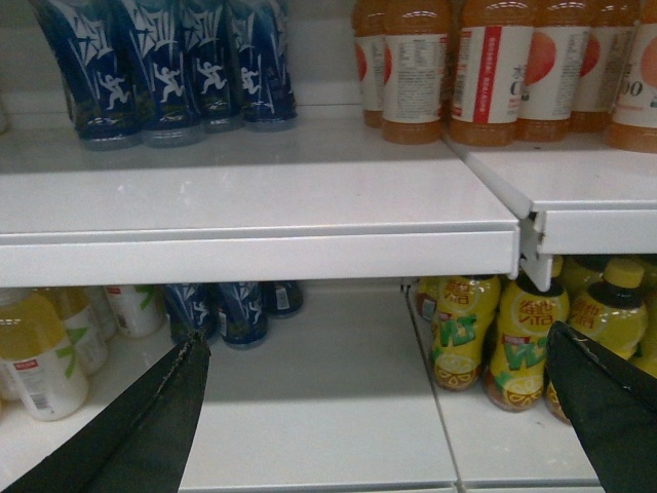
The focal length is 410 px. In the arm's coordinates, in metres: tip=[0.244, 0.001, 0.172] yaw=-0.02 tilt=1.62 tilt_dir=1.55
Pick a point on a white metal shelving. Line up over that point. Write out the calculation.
White metal shelving: at (258, 248)
Spot straight below the gripper: below the image
Offset right in the image ≈ -0.058 m
Offset up in the image ≈ 0.161 m
Image right, in the arm's axes = (cos(yaw), sin(yaw)) = (cos(-0.02), sin(-0.02)) = (1.000, -0.020)
Image up, in the arm's axes = (-sin(yaw), cos(yaw)) = (0.020, 1.000)
Move = offset right × image right + offset up × image up = -0.058 × (1.000, -0.020) + 0.161 × (0.020, 1.000) = (-0.055, 0.162) m
Goal = tip + move = (0.244, 0.001) + (-0.055, 0.162) = (0.189, 0.163) m
Length of the move = √((-0.055)² + 0.162²) = 0.171 m
Lined up to begin with (within 0.02 m)? 0.171 ≥ 0.02, so no
